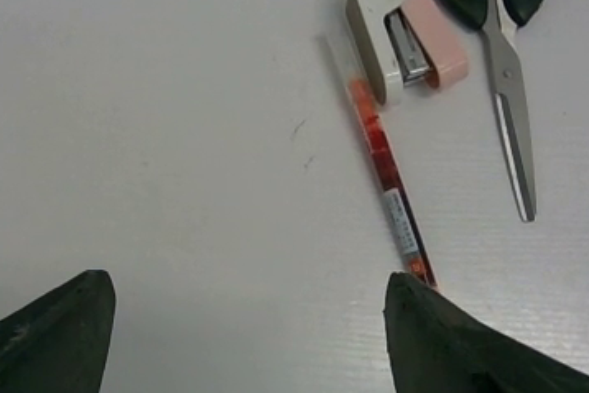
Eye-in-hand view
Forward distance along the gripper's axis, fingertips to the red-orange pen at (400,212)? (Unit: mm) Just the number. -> 100
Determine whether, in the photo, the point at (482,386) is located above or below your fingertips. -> below
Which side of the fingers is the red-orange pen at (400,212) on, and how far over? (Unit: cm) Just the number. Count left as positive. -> -6.4
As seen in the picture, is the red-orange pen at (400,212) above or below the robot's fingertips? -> above
